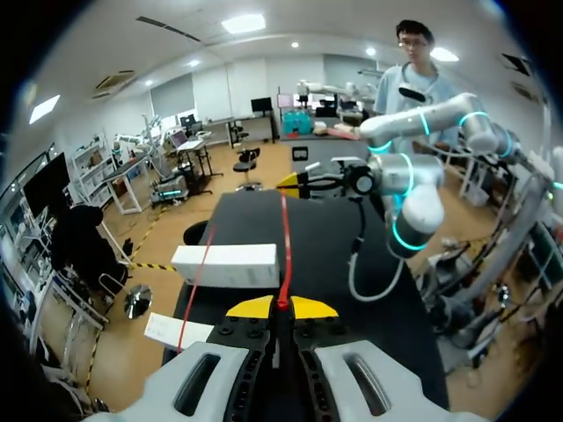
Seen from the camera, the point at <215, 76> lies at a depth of 368.5 centimetres.
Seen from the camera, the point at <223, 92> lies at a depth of 401.0 centimetres.
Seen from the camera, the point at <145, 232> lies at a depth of 193.8 centimetres.
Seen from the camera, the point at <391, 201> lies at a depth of 42.3 centimetres.
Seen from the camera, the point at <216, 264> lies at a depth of 41.0 centimetres.
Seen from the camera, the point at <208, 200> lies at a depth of 244.3 centimetres.
